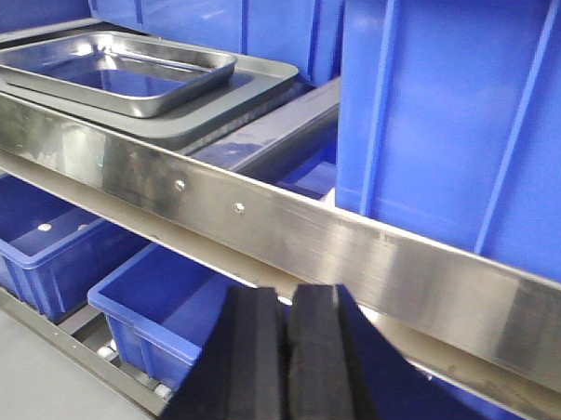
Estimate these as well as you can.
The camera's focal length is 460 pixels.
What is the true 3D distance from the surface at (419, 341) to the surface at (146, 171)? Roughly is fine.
~25 centimetres

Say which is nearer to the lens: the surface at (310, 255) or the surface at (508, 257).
the surface at (508, 257)

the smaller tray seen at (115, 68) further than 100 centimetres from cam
no

